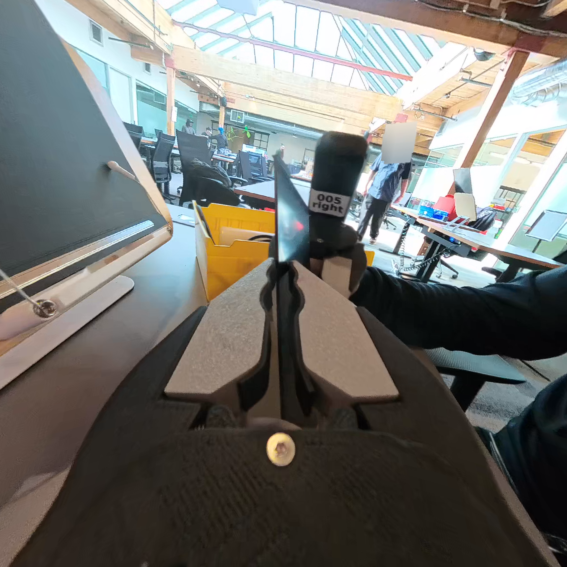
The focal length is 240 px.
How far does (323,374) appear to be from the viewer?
69 millimetres

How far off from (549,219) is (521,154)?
2610 millimetres

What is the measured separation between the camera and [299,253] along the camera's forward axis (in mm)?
153

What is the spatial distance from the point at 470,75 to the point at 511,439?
6372 millimetres

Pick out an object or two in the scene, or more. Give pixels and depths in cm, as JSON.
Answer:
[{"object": "table", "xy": [159, 294], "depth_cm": 34.2}, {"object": "thin black sheet", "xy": [290, 221], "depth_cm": 14.0}]

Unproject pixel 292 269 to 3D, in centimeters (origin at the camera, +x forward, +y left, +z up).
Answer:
(12.3, -0.4, 0.7)

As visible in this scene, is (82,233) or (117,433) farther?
(82,233)

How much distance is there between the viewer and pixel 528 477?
0.289m

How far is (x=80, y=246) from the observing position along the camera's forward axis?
0.198 m

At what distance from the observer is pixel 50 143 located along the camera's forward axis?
20.4 cm

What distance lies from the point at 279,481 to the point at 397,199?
421.3cm

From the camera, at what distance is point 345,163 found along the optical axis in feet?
0.661

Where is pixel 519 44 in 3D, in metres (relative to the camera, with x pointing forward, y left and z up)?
(3.065, -3.045, 3.080)

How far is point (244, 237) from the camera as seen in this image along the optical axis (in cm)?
44.5

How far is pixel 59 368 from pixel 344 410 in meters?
0.264

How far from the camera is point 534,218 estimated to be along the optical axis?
153.73 inches

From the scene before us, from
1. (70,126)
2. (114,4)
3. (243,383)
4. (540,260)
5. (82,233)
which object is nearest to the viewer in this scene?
(243,383)

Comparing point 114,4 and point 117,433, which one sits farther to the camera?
point 114,4
